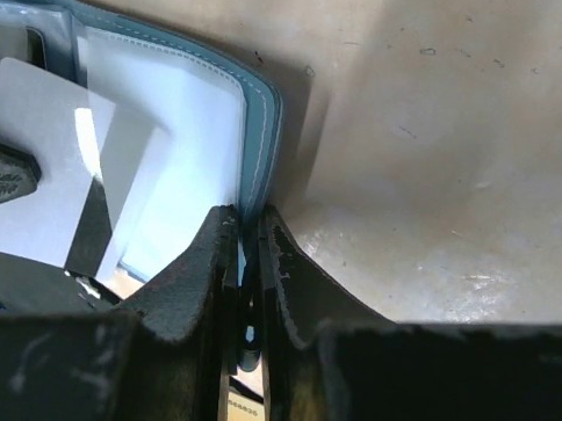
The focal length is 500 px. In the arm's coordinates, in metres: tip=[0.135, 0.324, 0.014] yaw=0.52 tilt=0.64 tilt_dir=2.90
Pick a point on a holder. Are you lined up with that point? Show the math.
Holder: pixel (264, 125)
Spot straight below the gripper: (255, 209)
Gap right in the picture ≈ 0.007 m
Gap up in the picture ≈ 0.033 m
Picture right, in the arm's axes = (cos(yaw), sin(yaw)) = (cos(0.52), sin(0.52)) = (0.868, 0.497)
Picture up, in the arm's axes = (-sin(yaw), cos(yaw)) = (-0.497, 0.868)
Move = gap right × picture right + gap up × picture up = 0.007 × (0.868, 0.497) + 0.033 × (-0.497, 0.868) = (-0.010, 0.032) m
Goal = tip + move = (0.135, 0.324) + (-0.010, 0.032) = (0.125, 0.356) m
Length of the move = √((-0.010)² + 0.032²) = 0.034 m
Lined up (within 0.02 m)? 0.034 ≥ 0.02, so no
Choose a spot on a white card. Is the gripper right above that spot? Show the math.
White card: pixel (43, 166)
Spot straight below the gripper: (255, 209)
Gap right in the picture ≈ -0.073 m
Gap up in the picture ≈ 0.004 m
Picture right, in the arm's axes = (cos(yaw), sin(yaw)) = (cos(0.52), sin(0.52)) = (0.868, 0.497)
Picture up, in the arm's axes = (-sin(yaw), cos(yaw)) = (-0.497, 0.868)
Move = gap right × picture right + gap up × picture up = -0.073 × (0.868, 0.497) + 0.004 × (-0.497, 0.868) = (-0.065, -0.033) m
Goal = tip + move = (0.135, 0.324) + (-0.065, -0.033) = (0.070, 0.291) m
Length of the move = √((-0.065)² + (-0.033)²) = 0.073 m
Lined up (within 0.02 m)? 0.073 ≥ 0.02, so no
